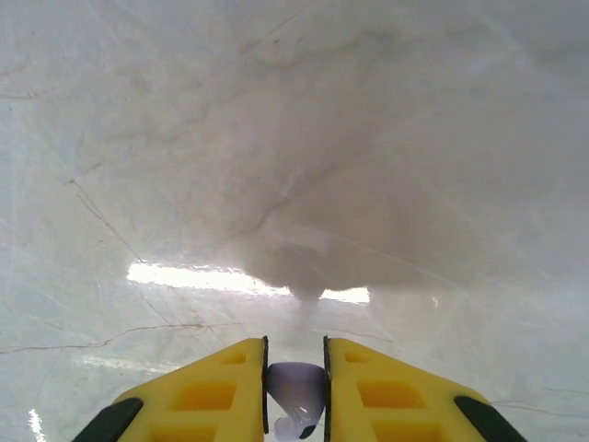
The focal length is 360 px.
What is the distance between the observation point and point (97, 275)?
0.375 feet

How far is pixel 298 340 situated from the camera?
117 mm

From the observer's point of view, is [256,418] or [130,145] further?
[130,145]

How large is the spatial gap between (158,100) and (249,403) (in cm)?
7.4

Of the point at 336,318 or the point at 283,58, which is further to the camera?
the point at 336,318

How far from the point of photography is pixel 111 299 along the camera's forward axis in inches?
4.63

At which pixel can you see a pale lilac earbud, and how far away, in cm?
(296, 398), 8.8 cm

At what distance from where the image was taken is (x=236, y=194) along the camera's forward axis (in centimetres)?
10.0

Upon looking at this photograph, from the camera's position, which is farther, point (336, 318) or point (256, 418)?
point (336, 318)

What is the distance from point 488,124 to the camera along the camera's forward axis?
0.284 feet

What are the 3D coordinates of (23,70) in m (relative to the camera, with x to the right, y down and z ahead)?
(-0.068, -0.039, 0.092)

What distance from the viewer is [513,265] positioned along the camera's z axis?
0.328ft

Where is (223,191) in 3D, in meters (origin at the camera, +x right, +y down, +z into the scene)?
(-0.018, -0.008, 0.100)

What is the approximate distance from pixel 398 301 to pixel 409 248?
1.8cm

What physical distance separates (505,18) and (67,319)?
0.152 m

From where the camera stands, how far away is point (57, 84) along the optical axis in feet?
0.303

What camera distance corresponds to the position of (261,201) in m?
0.100

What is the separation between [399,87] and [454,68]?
1.3 cm
